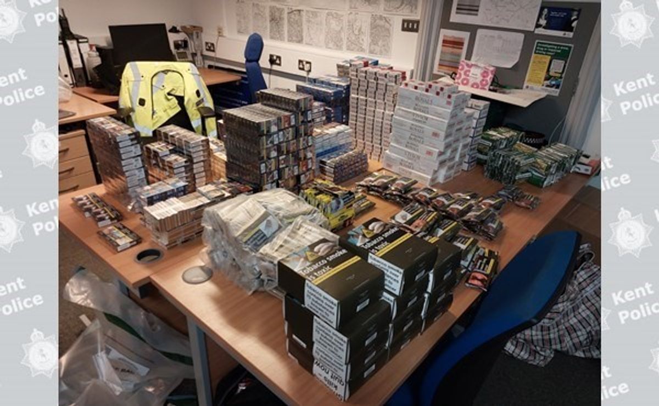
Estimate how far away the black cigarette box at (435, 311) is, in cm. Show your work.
Edge pixels: (453, 294), (422, 326)
Actual size ≈ 12.7 cm
Size in pixels = √((453 − 422)² + (326 − 294)²) = 45 px
Focal length ≈ 400 px
Depth = focal length × actual size / size in pixels = 400 × 12.7 / 45 = 112.9 cm
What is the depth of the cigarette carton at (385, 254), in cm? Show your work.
Edge pixels: (366, 222), (423, 279)
Actual size ≈ 20.4 cm
Size in pixels = √((423 − 366)² + (279 − 222)²) = 81 px
Depth = focal length × actual size / size in pixels = 400 × 20.4 / 81 = 100.7 cm
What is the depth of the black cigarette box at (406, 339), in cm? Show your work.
Edge pixels: (388, 351), (421, 321)
Actual size ≈ 11.8 cm
Size in pixels = √((421 − 388)² + (351 − 321)²) = 45 px
Depth = focal length × actual size / size in pixels = 400 × 11.8 / 45 = 104.9 cm
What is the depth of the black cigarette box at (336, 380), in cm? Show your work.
Edge pixels: (287, 350), (386, 361)
Actual size ≈ 23.9 cm
Size in pixels = √((386 − 287)² + (361 − 350)²) = 100 px
Depth = focal length × actual size / size in pixels = 400 × 23.9 / 100 = 95.6 cm
